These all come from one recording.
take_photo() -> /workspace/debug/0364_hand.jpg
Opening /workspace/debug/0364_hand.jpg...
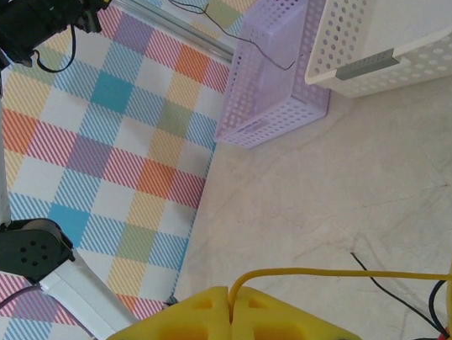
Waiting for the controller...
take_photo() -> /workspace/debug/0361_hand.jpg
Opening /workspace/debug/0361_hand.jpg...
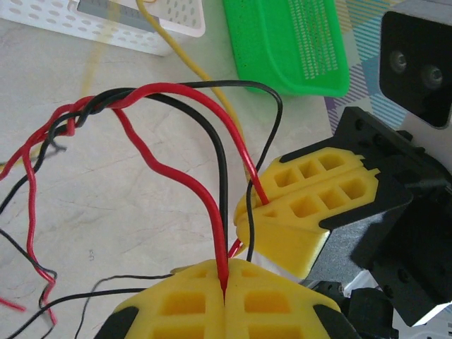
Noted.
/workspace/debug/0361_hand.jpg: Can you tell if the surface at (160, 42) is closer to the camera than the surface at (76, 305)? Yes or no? No
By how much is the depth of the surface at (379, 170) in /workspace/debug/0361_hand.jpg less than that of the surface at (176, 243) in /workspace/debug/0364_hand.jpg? 76.7 centimetres
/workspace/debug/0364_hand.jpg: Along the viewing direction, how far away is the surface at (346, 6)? 48.8 centimetres
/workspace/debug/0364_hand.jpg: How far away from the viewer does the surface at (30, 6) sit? 42.8 centimetres
